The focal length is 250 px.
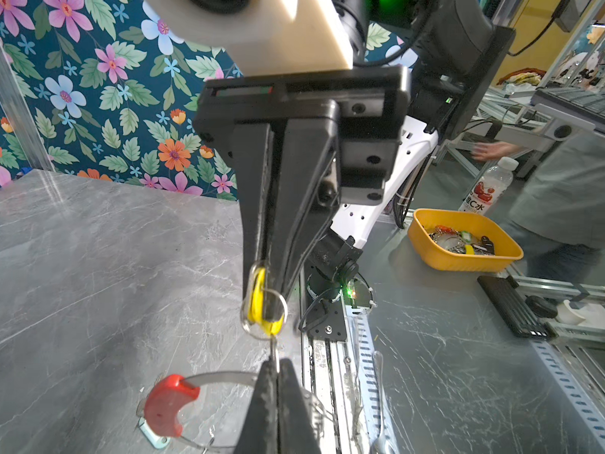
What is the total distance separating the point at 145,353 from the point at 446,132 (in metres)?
0.533

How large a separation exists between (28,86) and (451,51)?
85.8 centimetres

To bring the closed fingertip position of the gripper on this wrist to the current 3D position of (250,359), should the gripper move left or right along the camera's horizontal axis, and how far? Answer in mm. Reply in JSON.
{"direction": "left", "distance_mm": 76}

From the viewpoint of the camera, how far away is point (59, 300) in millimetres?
387

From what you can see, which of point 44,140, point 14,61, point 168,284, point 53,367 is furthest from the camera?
point 44,140

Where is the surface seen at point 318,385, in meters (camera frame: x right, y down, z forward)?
(0.023, 0.229, 0.394)

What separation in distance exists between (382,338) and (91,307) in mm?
509

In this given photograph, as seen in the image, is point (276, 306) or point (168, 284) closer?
point (276, 306)

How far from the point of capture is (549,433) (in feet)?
1.419

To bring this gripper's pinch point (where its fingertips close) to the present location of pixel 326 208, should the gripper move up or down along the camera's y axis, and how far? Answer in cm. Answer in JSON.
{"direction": "up", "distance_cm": 6.1}

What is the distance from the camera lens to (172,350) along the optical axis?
379 millimetres

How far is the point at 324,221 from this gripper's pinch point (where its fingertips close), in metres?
0.079

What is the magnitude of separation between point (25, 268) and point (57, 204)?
0.601ft

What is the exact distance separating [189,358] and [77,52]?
651 millimetres

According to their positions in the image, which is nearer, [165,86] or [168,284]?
[168,284]

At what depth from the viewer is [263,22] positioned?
0.069 meters

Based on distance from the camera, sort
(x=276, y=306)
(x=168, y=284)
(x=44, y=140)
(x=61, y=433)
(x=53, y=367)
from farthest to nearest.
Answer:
(x=44, y=140)
(x=168, y=284)
(x=53, y=367)
(x=61, y=433)
(x=276, y=306)

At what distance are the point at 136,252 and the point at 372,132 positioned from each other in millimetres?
530

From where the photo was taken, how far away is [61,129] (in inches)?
23.79

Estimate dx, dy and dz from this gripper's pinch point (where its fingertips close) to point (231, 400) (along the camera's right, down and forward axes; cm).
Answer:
(-9.2, 18.0, 26.0)

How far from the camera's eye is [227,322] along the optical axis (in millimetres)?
433

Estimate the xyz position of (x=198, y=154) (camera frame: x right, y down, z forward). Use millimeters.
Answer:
(-288, -185, 675)

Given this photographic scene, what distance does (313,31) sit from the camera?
9.4 centimetres

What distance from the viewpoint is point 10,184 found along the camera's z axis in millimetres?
543

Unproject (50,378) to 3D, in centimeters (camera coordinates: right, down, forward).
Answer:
(-34.5, 19.4, 31.3)

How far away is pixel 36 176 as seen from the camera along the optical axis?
1.912ft

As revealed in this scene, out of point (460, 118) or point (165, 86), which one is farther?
point (165, 86)
